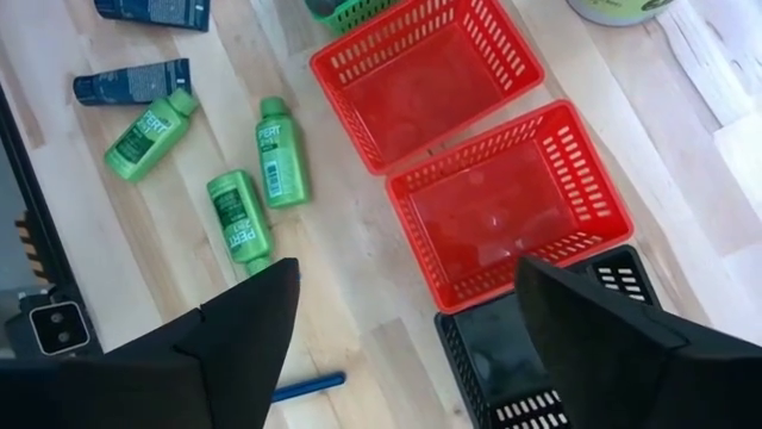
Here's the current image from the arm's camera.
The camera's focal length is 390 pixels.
Input: I need the offset from my fingertips to the black basket at (512, 346) along my own left/right, up/down and forward/back axes.
Output: The arm brings its fingertips to the black basket at (512, 346) by translating the gripper 10.3 cm right, 16.6 cm down and 17.3 cm forward.
